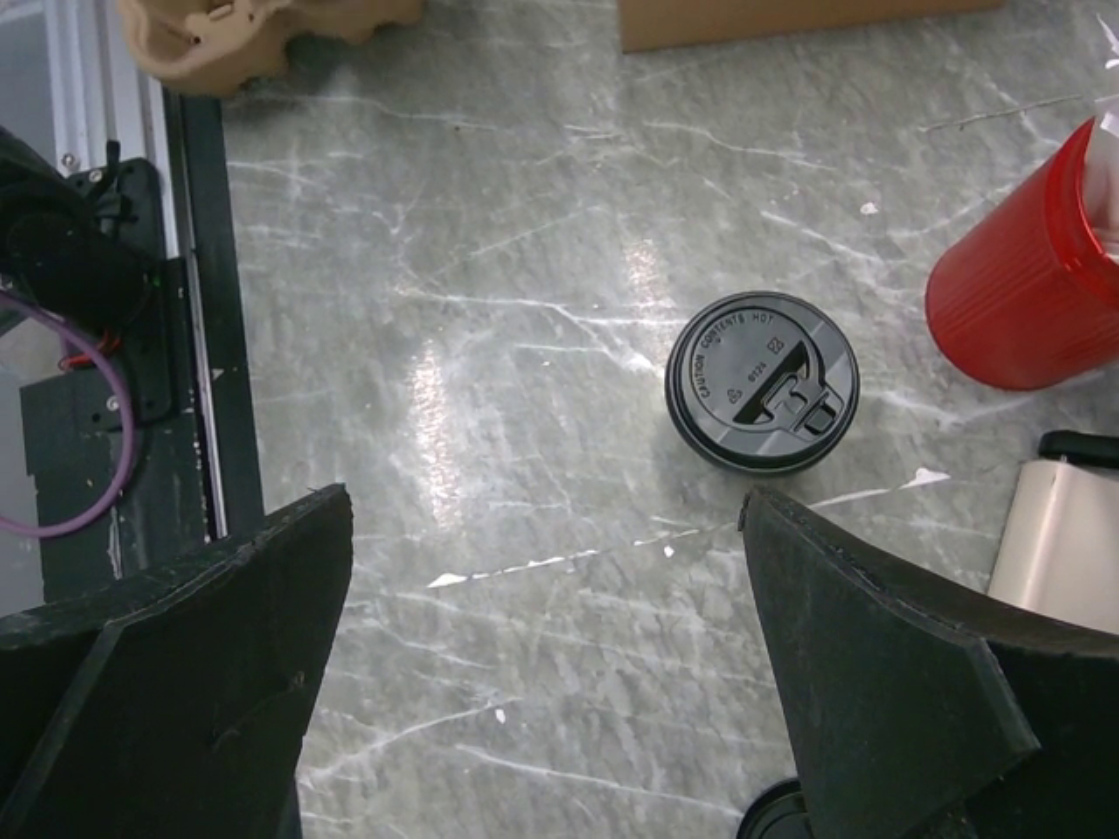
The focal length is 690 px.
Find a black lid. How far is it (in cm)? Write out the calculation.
Position in the image: (763, 371)
Edge pixels: (667, 383), (857, 383)
Size in the image = 857 - 667 = 190 px
Actual size ≈ 8.6 cm
Distance = focal length · actual size / size in the image = 690 · 8.6 / 190 = 31.2 cm
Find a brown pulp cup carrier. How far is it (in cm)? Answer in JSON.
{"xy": [200, 44], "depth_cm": 47.0}
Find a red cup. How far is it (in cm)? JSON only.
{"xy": [1023, 296], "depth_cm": 33.4}
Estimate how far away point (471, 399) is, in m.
0.454
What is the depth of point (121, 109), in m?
0.523
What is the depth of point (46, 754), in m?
0.064
